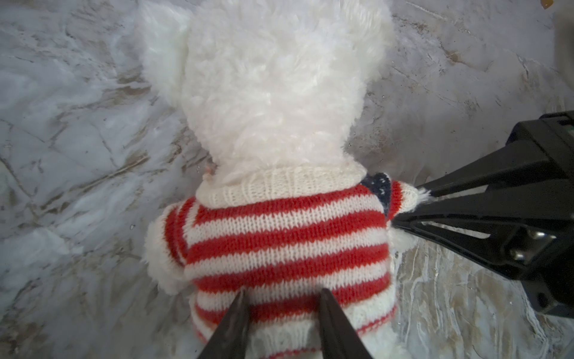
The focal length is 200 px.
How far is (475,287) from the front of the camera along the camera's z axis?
207 millimetres

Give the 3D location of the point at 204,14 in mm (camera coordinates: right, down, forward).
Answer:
(-41, -86, 106)

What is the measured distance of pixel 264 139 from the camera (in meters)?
0.101

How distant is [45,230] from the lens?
145 mm

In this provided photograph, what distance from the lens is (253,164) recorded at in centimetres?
10.0

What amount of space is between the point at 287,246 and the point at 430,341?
0.637 feet

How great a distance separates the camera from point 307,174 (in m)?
0.097

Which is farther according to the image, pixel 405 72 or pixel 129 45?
pixel 405 72

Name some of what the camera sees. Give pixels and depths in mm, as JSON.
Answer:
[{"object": "red-and-white striped sweater", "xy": [279, 233], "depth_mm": 93}]

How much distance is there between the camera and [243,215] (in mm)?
95

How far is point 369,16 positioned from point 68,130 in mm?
232

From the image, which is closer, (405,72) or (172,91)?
(172,91)

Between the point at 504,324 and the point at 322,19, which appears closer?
the point at 322,19

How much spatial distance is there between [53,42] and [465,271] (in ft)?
1.430

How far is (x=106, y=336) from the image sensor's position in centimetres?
13.9

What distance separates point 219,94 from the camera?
10.3cm

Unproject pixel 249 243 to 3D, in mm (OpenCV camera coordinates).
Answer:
(-16, 23, 93)

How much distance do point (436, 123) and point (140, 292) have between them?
33.9cm
